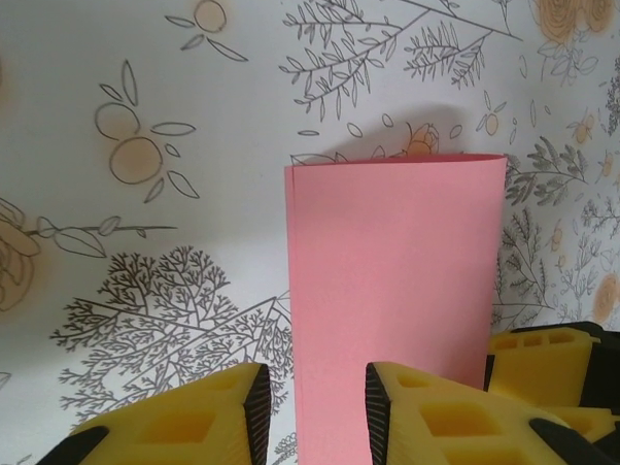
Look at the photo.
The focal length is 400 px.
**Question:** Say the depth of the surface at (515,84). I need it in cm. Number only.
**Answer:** 18.5

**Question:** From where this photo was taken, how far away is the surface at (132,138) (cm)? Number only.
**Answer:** 9.9

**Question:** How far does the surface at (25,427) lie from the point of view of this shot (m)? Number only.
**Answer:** 0.098

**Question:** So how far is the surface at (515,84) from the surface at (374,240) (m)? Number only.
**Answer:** 0.114

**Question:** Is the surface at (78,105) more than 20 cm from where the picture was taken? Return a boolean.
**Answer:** False

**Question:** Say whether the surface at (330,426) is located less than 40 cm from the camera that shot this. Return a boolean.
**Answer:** True

